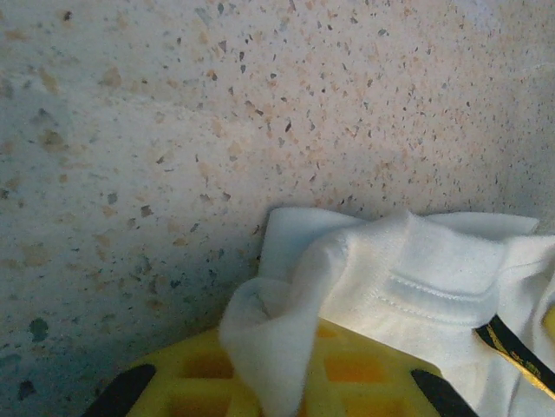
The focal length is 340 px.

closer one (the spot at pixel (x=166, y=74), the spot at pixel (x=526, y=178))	spot at pixel (x=166, y=74)
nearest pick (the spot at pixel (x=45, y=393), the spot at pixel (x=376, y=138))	spot at pixel (x=45, y=393)
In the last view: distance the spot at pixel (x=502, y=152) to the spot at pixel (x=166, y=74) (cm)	22.0
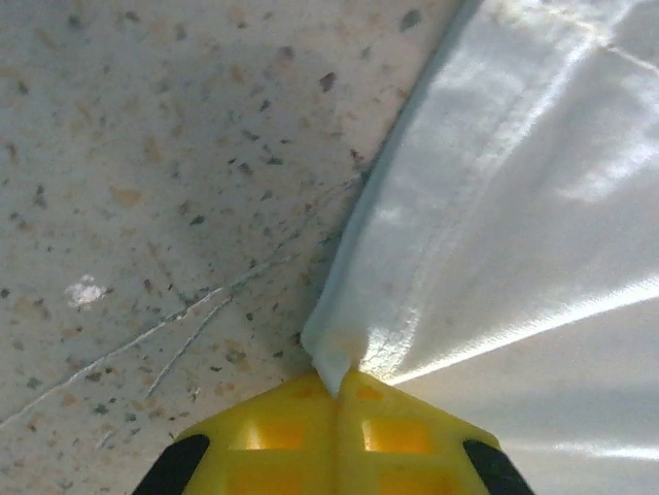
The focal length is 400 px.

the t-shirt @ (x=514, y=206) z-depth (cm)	8.9
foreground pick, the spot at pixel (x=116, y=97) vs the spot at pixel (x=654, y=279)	spot at pixel (x=116, y=97)
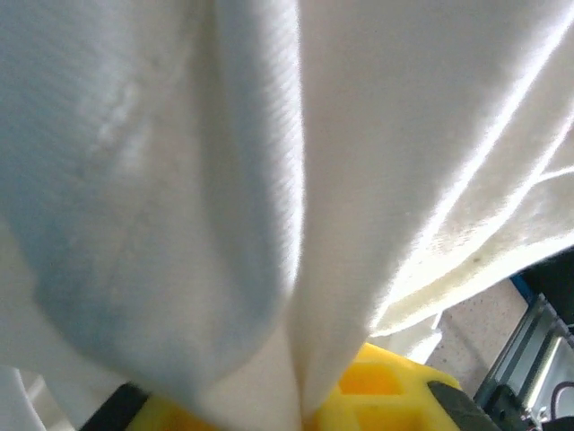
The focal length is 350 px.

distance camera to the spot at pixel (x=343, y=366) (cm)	6.8
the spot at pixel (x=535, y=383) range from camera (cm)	46.7
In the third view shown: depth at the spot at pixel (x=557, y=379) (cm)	49.1
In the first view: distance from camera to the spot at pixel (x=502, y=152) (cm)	21.4
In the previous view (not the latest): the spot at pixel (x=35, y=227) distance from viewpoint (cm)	7.2
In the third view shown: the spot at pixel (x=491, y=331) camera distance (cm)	47.5
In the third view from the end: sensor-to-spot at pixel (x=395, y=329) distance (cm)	11.7
